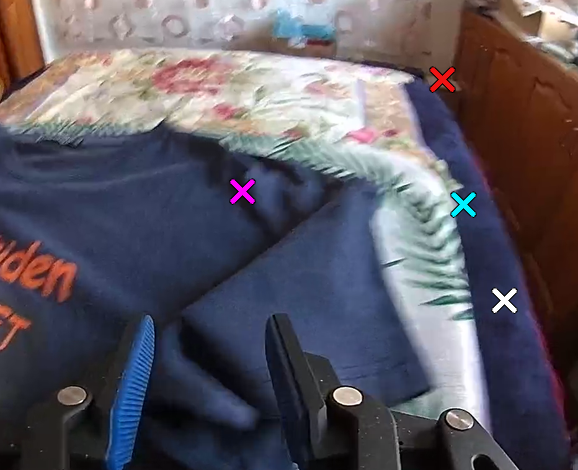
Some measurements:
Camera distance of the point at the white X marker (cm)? 60.2
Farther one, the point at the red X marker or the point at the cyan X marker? point at the red X marker
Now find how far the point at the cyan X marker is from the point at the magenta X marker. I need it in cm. 61.8
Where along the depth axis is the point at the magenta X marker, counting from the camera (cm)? 32.4
